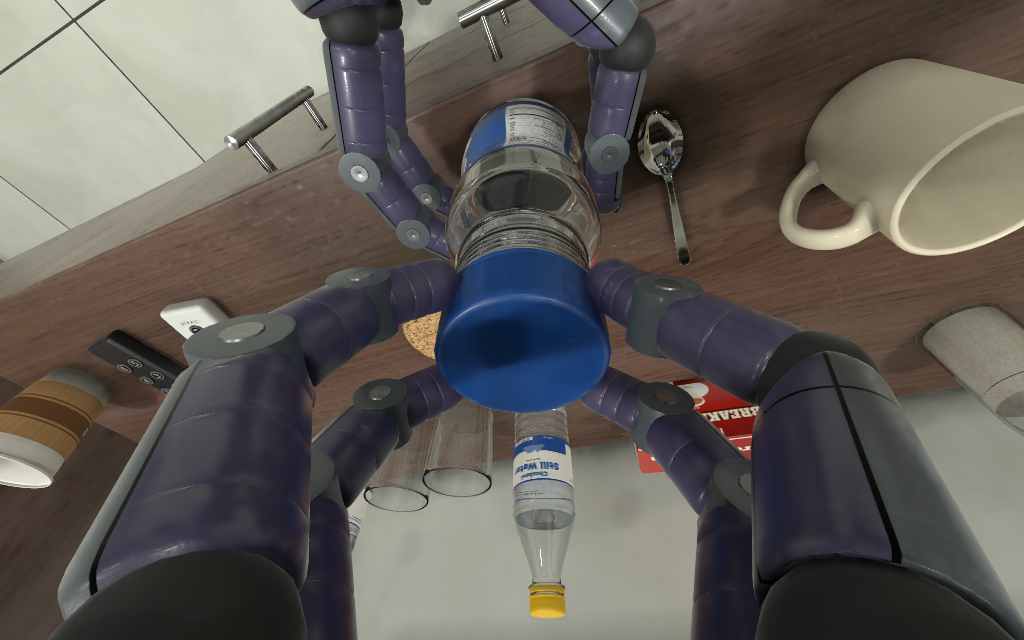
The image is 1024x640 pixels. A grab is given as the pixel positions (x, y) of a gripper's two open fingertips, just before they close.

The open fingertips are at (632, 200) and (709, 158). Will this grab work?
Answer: Yes

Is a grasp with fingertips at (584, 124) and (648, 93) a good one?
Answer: No

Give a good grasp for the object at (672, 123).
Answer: [[648, 195], [687, 176]]

